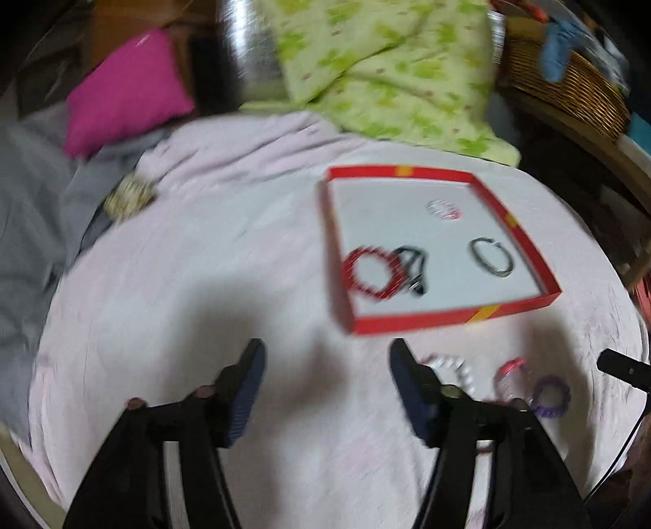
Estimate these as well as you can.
I'd like the distance from the camera to the surface at (x=265, y=213). (Unit: centimetres) Format: JSON
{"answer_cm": 32.8}
Estimate, in the real 3D scene, the distance from the surface at (x=251, y=352) to the surface at (x=400, y=267). (Unit: centimetres) Format: JSON
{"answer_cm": 18.5}
What is the true 3D distance from the surface at (x=524, y=279) to the surface at (x=282, y=395)? (Unit: centimetres) Format: JSON
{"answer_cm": 30.6}
Depth ordering question: the surface at (x=524, y=279) in front of the surface at (x=149, y=140) relative to the camera? Format: JSON
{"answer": true}
Work out how far the surface at (x=496, y=134) is from the camera's viewpoint. (Unit: centimetres) Format: JSON
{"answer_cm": 73.3}
